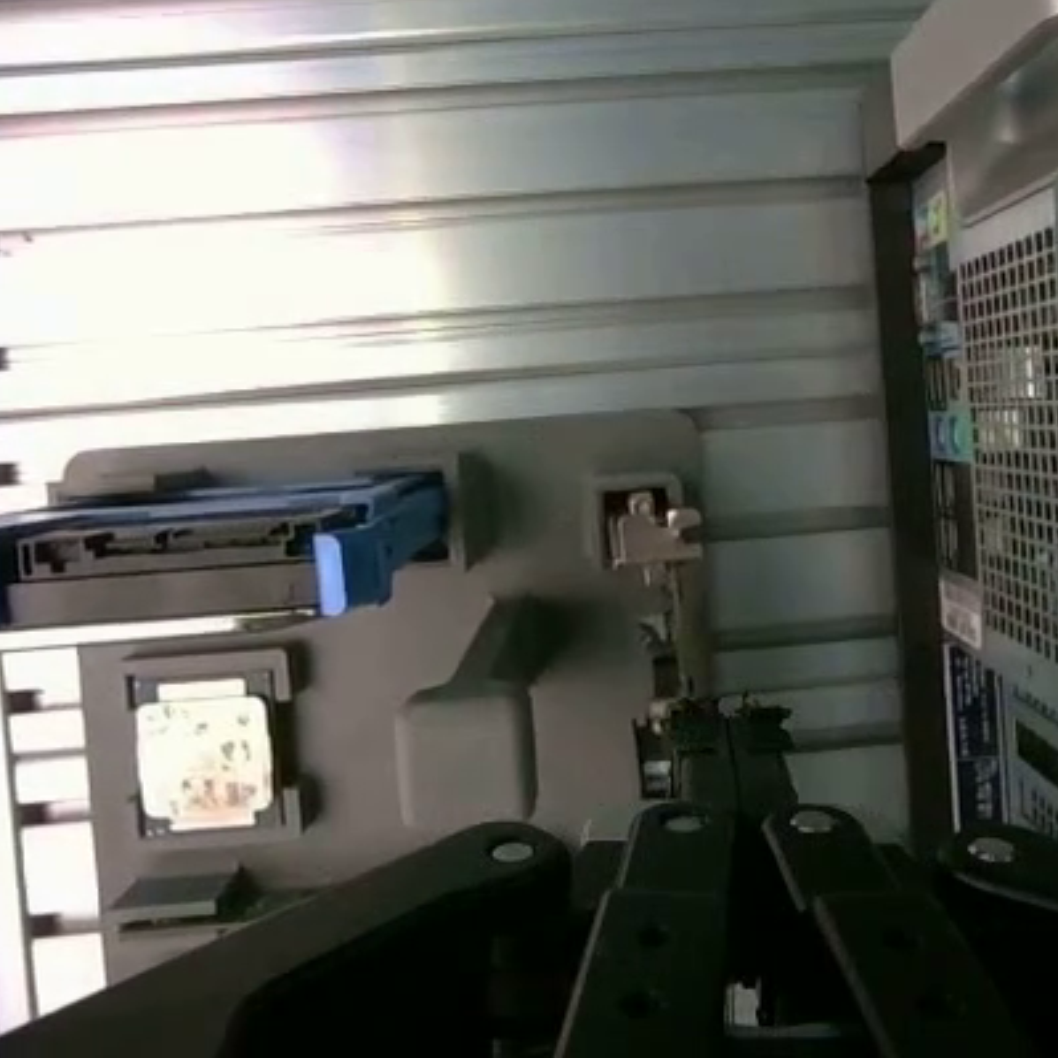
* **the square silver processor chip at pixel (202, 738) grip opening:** 43 mm.
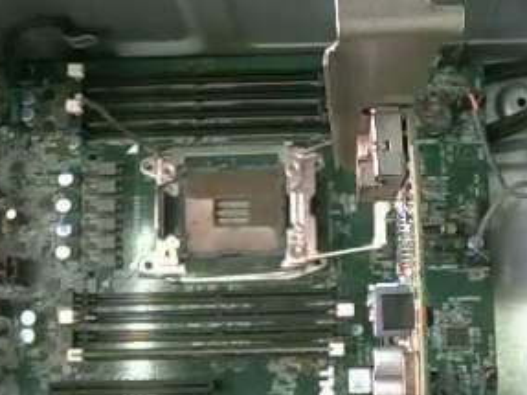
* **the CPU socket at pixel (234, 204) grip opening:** 88 mm.
